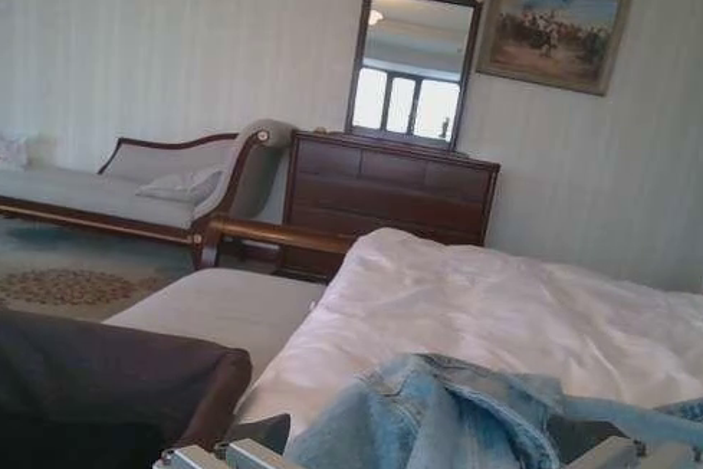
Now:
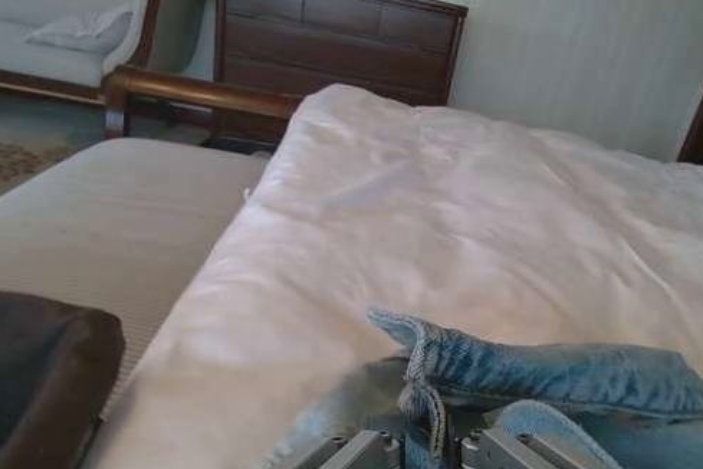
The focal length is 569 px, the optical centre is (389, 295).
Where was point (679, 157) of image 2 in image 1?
[702, 290]
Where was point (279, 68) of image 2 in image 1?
[338, 214]
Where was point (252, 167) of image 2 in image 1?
[314, 290]
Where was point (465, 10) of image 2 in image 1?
[498, 167]
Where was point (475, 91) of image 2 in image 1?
[509, 233]
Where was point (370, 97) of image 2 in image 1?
[410, 237]
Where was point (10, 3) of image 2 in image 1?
[127, 165]
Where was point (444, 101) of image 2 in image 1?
[481, 241]
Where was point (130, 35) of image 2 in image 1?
[218, 188]
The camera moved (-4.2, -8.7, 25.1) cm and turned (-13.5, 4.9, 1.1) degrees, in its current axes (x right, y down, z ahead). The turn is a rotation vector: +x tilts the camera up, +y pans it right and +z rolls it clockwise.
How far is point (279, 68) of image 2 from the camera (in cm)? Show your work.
Same point in image 1: (338, 214)
Lens distortion: small
With the camera's turn undone = (338, 214) rotated by (13.5, -4.9, -1.1) degrees = (280, 69)
Disparity in x = 280 - 279 = 1 px, too small to triangulate
Estimated depth: about 271.9 cm
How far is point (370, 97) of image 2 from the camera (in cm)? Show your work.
Same point in image 1: (410, 237)
Lens distortion: small
With the camera's turn undone = (410, 237) rotated by (13.5, -4.9, -1.1) degrees = (358, 95)
Disparity in x = 358 - 370 = -12 px
Pixels from centre = 358 - 389 = -31 px
Depth = (focal length * move right - pixels from centre * move ahead) / disparity = (569 * (-4.2) - (-31) * 25.1) / (-12) = (-2389.8 - (-778.1)) / (-12) = -1611.7 / (-12) = 134.3 cm
